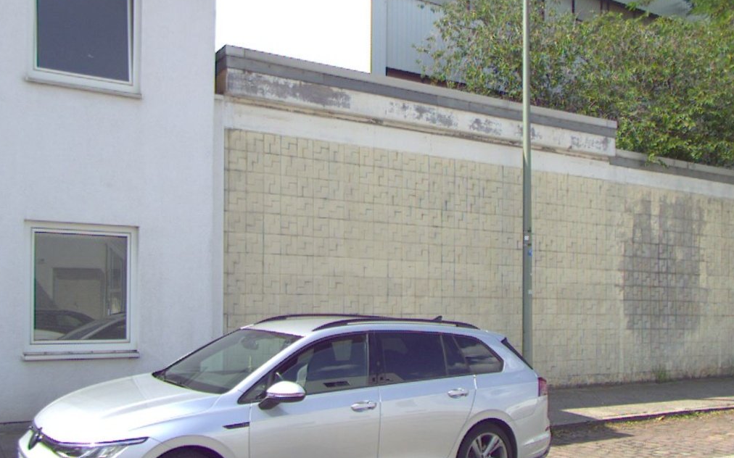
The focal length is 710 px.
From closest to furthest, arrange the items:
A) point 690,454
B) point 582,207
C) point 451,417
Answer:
point 451,417, point 690,454, point 582,207

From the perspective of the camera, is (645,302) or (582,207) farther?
(645,302)

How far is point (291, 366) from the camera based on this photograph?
6.57 m

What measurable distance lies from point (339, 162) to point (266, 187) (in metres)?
1.19

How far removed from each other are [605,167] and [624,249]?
58.1 inches

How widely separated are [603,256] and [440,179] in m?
3.86

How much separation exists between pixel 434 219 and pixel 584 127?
368cm

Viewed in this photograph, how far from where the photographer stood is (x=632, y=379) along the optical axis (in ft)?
43.5

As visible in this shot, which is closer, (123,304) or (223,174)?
(123,304)

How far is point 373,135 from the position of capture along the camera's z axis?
10.4 meters

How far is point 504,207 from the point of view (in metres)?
11.7

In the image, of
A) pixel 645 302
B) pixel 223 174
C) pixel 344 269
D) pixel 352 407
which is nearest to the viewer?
pixel 352 407

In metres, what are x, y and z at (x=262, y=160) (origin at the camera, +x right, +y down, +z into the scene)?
(-1.37, -0.85, 9.30)

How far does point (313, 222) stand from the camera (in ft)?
31.7

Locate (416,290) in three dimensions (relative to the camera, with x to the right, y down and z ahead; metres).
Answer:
(0.72, 0.88, 10.62)

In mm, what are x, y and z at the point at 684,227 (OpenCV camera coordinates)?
(6072, 16, 14495)

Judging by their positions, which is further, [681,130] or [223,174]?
[681,130]

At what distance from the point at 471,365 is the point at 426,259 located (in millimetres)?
4615

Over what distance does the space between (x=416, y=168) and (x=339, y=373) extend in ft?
17.5

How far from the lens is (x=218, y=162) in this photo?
29.3 ft

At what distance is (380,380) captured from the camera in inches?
214

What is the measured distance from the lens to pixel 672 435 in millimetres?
8803

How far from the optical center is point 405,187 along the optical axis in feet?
34.9
